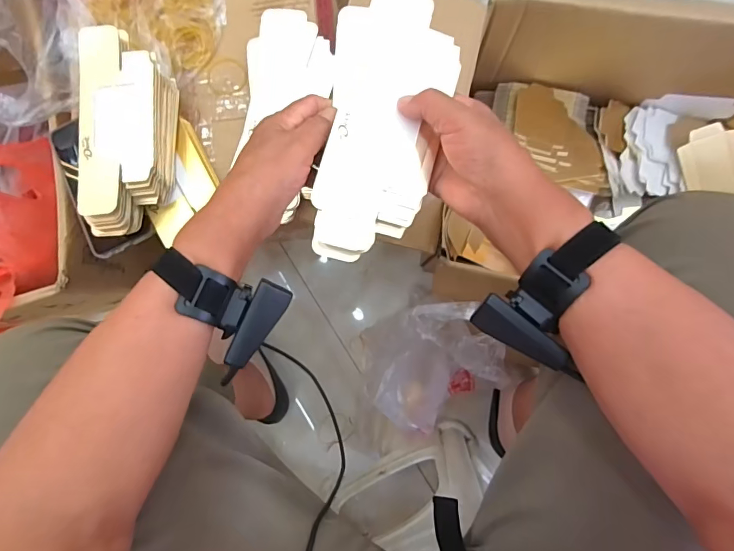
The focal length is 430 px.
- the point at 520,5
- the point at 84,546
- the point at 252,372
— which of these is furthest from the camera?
the point at 252,372

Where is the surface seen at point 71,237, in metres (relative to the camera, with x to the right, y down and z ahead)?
(-0.369, -0.049, 0.522)

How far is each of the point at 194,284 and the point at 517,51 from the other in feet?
1.857

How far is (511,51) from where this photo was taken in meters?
0.610

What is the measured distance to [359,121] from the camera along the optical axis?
13.72 inches

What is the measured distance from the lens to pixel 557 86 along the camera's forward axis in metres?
0.672

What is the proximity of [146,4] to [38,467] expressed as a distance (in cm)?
48.2

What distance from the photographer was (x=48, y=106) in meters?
0.465

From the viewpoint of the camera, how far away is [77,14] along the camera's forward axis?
46.7cm

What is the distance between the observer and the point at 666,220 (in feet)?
1.044

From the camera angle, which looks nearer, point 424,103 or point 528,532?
point 424,103

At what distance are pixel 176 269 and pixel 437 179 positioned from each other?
0.219 meters

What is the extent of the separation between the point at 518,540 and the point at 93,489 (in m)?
0.326

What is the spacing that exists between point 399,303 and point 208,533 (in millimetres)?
485

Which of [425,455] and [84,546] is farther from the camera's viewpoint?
[425,455]

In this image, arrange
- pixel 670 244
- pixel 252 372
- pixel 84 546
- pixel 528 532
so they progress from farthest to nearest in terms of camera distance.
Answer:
pixel 252 372
pixel 528 532
pixel 670 244
pixel 84 546

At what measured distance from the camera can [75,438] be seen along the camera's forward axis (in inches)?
9.59

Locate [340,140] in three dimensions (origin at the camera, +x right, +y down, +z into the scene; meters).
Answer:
(-0.022, -0.111, 0.344)

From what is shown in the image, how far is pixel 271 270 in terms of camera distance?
2.653 feet

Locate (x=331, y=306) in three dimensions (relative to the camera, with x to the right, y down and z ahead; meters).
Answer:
(-0.066, 0.053, 0.786)

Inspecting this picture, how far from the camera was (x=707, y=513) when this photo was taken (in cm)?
25.0

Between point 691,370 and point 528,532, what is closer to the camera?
point 691,370

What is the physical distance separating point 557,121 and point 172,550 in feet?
2.304
